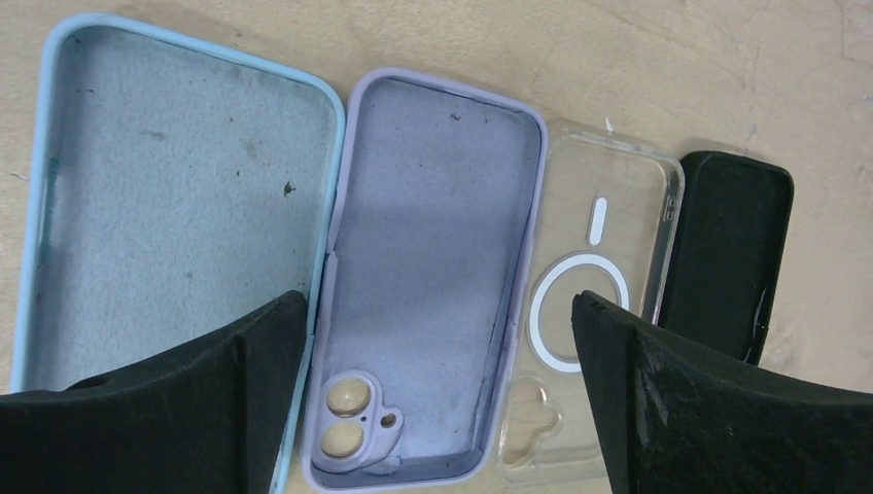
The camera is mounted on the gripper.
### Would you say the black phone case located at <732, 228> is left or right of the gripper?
right

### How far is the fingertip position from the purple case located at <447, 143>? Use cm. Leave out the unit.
6

